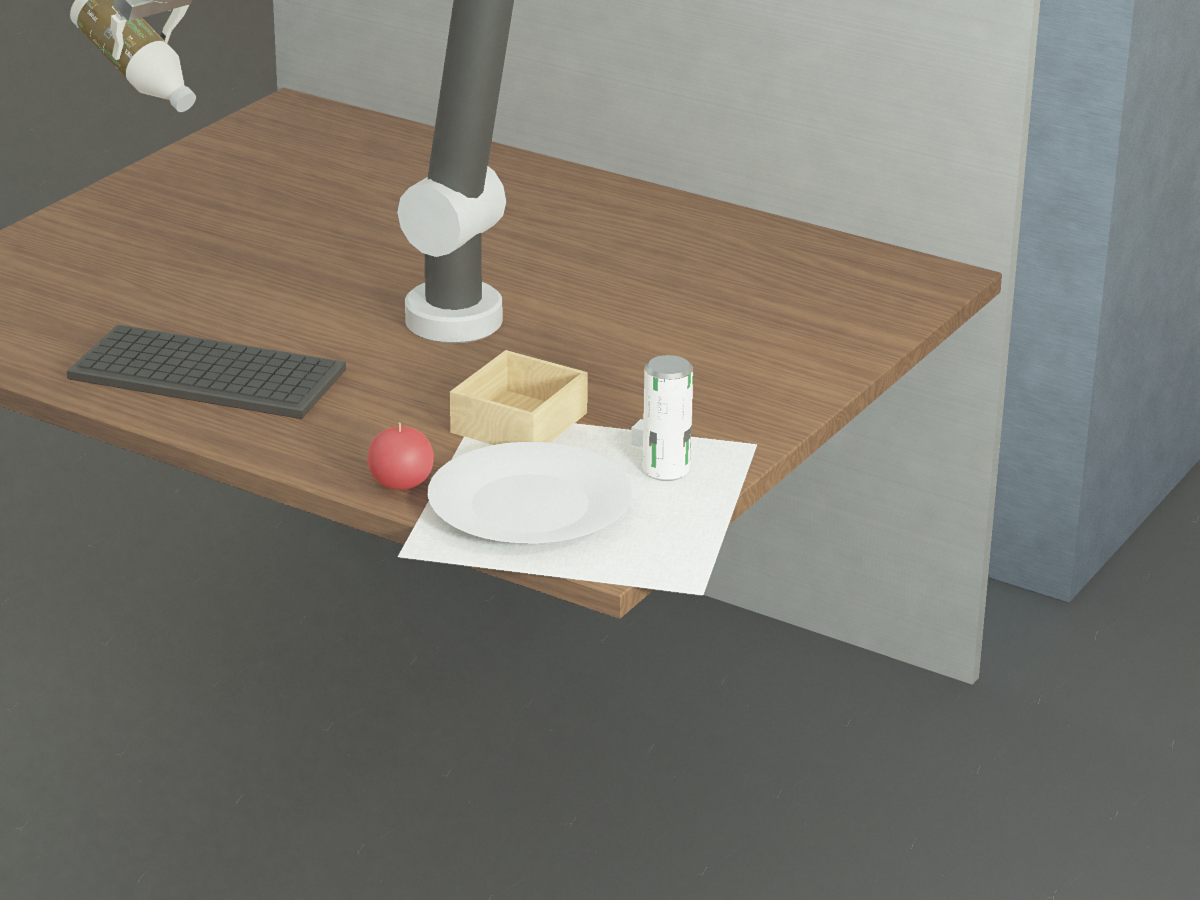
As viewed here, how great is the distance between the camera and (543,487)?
3097 millimetres

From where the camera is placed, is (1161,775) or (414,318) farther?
(1161,775)

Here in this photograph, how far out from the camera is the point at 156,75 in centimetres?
351.2

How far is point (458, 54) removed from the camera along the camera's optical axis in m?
3.24

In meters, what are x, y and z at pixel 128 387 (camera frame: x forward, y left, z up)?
(3.294, 0.552, 0.073)

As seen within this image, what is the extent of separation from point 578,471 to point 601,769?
0.72m

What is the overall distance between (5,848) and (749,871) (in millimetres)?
940

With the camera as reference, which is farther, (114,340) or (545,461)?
(114,340)

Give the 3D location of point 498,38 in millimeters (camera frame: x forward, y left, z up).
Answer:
(3231, 117, 473)

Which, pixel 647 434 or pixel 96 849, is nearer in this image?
pixel 647 434

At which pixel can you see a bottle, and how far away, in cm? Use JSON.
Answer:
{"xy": [137, 54], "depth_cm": 351.5}

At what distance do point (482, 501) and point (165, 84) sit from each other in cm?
79.5

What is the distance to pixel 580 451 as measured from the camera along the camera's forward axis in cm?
314.0

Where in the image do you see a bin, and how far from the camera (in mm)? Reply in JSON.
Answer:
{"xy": [518, 400], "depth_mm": 3278}

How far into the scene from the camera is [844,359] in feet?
11.11

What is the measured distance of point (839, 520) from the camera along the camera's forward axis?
3911mm

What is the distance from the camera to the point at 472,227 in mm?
3353

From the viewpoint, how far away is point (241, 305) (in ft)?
11.47

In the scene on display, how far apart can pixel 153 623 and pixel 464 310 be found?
875 mm
